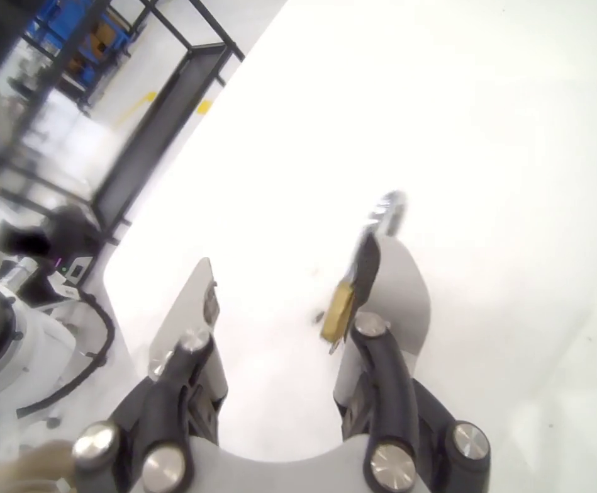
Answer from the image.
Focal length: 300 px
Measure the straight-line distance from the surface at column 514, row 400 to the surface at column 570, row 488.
3.7 centimetres
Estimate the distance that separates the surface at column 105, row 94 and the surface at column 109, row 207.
260.8 centimetres
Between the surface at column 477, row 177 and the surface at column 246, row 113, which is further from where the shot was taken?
The surface at column 246, row 113
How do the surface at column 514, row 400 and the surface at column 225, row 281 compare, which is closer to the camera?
The surface at column 514, row 400
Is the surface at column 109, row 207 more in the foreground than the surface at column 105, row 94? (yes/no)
Yes
